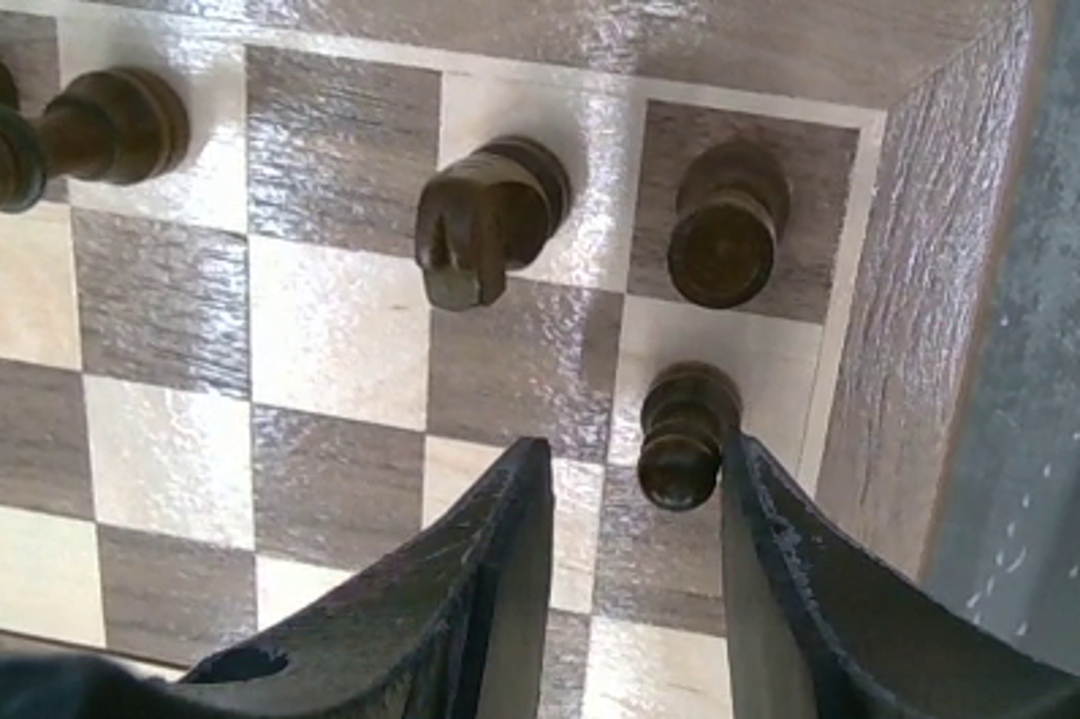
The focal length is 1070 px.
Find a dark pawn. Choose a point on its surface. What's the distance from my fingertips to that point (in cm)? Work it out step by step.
Where the fingertips would meet: at (637, 457), depth ~ 14.9 cm
Dark pawn: at (112, 128), depth ~ 15.0 cm
Forward = object depth - fingertip depth = 15.0 - 14.9 = 0.1 cm
Right of the fingertips ~ -7.5 cm
Down from the fingertips ~ -4.6 cm
Total distance = sqrt(forward**2 + right**2 + down**2) = sqrt(0.1**2 + (-7.5)**2 + (-4.6)**2) = 8.8 cm
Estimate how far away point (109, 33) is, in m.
0.161
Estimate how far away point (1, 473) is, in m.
0.191
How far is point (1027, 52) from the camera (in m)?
0.145
